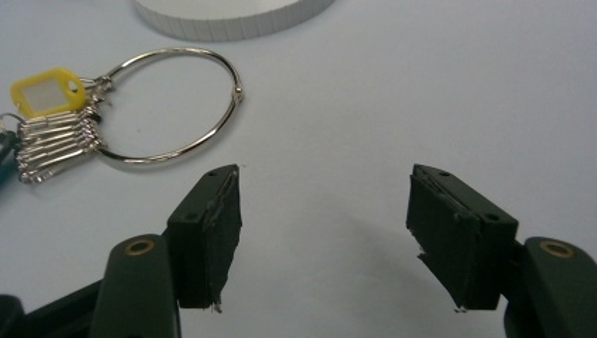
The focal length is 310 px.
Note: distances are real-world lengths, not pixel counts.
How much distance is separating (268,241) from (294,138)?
0.178 feet

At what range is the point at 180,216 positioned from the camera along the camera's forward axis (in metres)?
0.068

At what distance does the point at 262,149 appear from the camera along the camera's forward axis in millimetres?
153

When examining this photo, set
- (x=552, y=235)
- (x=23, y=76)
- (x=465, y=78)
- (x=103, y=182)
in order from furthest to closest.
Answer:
1. (x=23, y=76)
2. (x=465, y=78)
3. (x=103, y=182)
4. (x=552, y=235)

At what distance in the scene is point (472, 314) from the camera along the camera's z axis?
108mm

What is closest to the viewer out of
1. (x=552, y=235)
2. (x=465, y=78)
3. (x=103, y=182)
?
(x=552, y=235)

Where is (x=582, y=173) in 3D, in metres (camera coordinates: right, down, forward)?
(0.127, 0.002, 0.136)

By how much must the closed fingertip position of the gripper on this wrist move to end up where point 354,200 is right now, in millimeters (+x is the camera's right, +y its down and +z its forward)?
(16, 8, 23)

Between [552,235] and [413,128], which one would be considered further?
[413,128]

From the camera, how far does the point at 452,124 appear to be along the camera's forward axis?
0.154 meters

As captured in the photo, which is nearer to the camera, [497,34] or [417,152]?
[417,152]

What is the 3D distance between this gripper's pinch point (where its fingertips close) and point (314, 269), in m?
0.035

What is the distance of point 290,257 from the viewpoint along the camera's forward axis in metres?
0.124

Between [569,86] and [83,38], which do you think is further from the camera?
[83,38]

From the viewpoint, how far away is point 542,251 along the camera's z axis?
61mm

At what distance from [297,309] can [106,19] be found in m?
0.243

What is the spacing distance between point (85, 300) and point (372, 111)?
142mm

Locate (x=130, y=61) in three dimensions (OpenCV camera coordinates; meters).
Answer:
(-0.105, -0.067, 0.191)

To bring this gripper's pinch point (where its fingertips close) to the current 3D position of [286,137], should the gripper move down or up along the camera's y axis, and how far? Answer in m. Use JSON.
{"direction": "up", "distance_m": 0.023}

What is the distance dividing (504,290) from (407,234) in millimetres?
60

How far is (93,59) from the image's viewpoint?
200 millimetres

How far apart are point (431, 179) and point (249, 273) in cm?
7.7

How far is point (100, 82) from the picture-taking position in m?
0.178

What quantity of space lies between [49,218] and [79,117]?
0.055 metres

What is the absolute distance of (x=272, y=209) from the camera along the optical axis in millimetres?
136

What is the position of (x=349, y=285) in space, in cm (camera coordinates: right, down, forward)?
(2.0, 4.5, 11.7)

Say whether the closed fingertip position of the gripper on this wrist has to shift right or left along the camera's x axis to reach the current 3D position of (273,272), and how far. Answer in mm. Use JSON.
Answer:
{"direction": "left", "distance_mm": 18}
